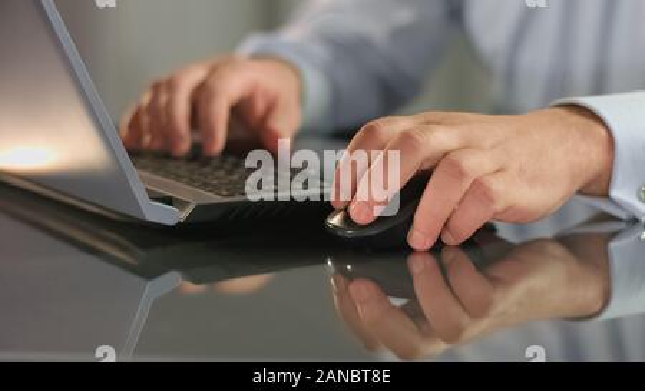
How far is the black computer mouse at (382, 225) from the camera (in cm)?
78.4
